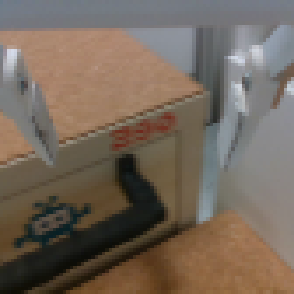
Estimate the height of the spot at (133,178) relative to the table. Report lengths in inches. Approximately 6.3 inches.
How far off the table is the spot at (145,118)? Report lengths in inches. Approximately 8.2 inches.
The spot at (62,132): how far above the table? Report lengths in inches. Approximately 8.4 inches.
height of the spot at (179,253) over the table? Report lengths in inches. Approximately 0.0 inches.
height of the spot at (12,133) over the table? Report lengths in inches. Approximately 8.3 inches.
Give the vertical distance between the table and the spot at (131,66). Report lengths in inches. Approximately 8.1 inches.
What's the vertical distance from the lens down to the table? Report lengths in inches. Approximately 18.4 inches.
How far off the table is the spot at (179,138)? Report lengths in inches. Approximately 6.4 inches.
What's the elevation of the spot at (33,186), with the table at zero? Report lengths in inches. Approximately 6.9 inches.
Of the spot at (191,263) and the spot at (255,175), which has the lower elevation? The spot at (191,263).
